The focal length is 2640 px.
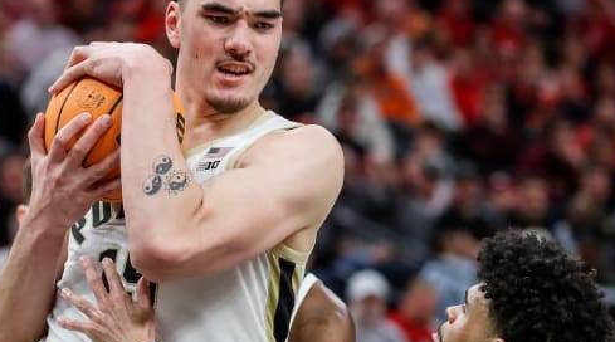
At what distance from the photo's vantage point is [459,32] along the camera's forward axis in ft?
79.8

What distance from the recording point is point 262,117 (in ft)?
23.6

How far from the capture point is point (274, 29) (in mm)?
7062

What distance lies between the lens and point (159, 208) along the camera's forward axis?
6188mm

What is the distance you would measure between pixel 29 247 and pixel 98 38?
1314 centimetres

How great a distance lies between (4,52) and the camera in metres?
19.2

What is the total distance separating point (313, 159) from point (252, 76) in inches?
16.4

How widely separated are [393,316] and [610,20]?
981 centimetres

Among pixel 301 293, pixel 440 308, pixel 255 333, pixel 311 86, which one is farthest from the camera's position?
pixel 311 86

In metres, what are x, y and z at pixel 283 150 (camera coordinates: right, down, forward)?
(-0.06, -0.05, 6.68)

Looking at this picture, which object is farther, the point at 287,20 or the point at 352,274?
the point at 287,20

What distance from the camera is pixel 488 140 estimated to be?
2165 centimetres

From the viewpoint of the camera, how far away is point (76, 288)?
6.81m

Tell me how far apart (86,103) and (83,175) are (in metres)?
0.18

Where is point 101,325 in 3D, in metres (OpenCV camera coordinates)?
(-0.51, 0.38, 6.52)

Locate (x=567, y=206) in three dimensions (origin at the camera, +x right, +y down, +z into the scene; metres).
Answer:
(2.00, 0.27, 20.24)

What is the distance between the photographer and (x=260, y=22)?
698 centimetres

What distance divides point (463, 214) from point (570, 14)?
26.3 feet

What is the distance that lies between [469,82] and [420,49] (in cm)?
52

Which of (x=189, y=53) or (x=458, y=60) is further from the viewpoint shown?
(x=458, y=60)

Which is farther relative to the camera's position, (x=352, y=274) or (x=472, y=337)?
(x=352, y=274)

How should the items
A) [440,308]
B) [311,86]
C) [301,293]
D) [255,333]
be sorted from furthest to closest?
[311,86] → [440,308] → [301,293] → [255,333]

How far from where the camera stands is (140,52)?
6466 millimetres
